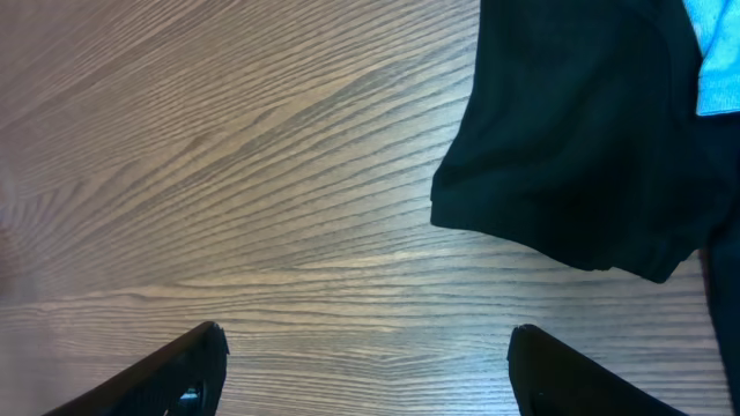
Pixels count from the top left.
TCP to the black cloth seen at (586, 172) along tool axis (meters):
0.113
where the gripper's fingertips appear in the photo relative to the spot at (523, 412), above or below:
above
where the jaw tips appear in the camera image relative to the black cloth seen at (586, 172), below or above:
below
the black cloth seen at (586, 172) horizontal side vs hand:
right
